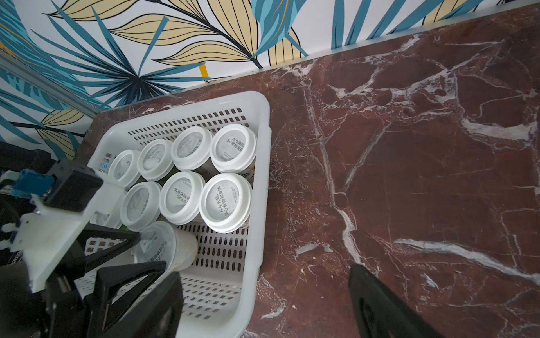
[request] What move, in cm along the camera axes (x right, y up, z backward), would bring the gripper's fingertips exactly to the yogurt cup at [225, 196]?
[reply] (-5.3, 1.3, -15.6)
